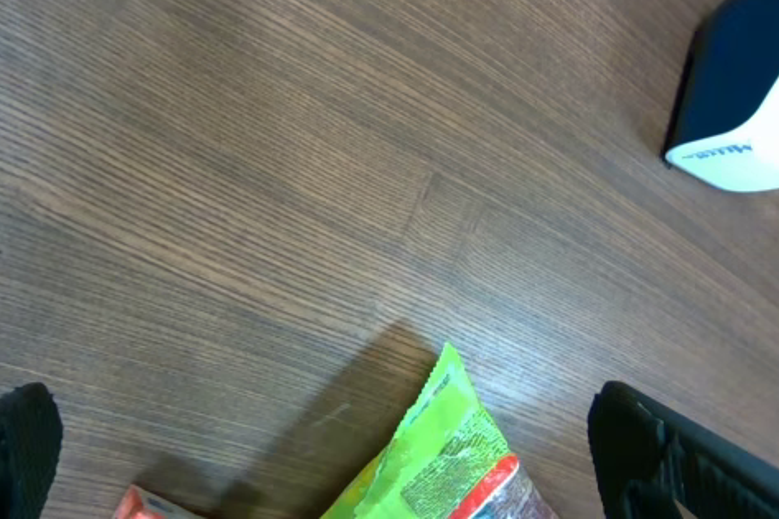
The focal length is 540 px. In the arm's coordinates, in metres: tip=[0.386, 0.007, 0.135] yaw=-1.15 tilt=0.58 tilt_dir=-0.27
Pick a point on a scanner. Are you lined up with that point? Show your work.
Scanner: at (771, 83)
Going straight down, the gripper lands at: (194, 293)
Error right in the image ≈ 0.294 m
Error up in the image ≈ 0.109 m
Image right, in the arm's axes = (cos(yaw), sin(yaw)) = (cos(-1.15), sin(-1.15)) = (0.408, -0.913)
Image up, in the arm's axes = (-sin(yaw), cos(yaw)) = (0.913, 0.408)
Move = error right × image right + error up × image up = 0.294 × (0.408, -0.913) + 0.109 × (0.913, 0.408) = (0.219, -0.224) m
Target = tip + move = (0.386, 0.007) + (0.219, -0.224) = (0.605, -0.217) m
Distance to move = √(0.219² + (-0.224)²) = 0.313 m
Lined up (within 0.02 m)? 0.313 ≥ 0.02, so no
